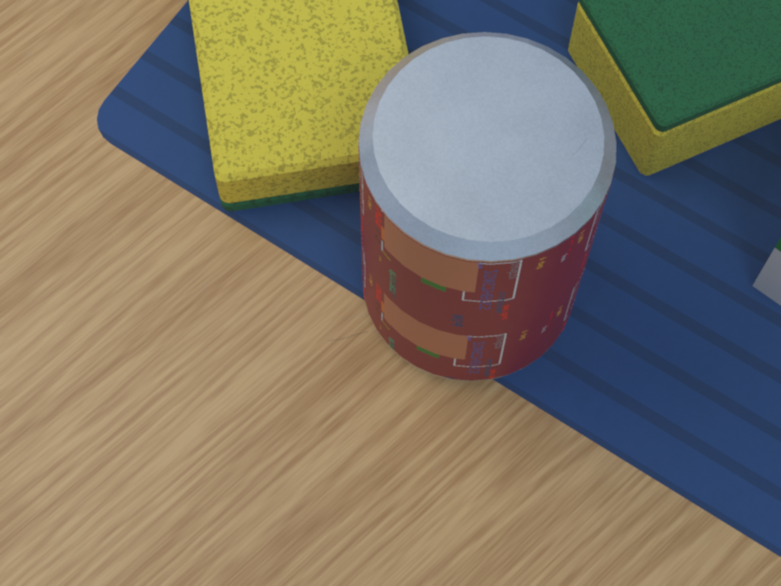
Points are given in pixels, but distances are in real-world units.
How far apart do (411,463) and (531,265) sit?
108 mm

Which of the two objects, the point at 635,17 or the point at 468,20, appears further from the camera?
the point at 468,20

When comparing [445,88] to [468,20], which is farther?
[468,20]

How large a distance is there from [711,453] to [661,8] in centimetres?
15.6

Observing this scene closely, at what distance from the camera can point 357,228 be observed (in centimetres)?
54.4

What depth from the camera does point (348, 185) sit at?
21.40 inches

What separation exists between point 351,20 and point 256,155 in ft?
0.208

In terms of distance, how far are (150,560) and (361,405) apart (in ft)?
0.285

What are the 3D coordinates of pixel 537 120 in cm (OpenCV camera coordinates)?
(4.2, -4.9, 43.6)

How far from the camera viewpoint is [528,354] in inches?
19.96

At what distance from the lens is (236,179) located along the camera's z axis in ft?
1.717

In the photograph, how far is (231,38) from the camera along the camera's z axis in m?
0.543

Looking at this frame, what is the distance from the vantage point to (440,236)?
1.387 ft

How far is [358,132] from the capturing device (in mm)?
528

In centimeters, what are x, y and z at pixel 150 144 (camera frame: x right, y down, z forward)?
(-8.8, -5.4, 55.6)

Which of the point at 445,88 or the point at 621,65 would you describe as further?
the point at 621,65

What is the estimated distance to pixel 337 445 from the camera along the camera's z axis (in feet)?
1.683
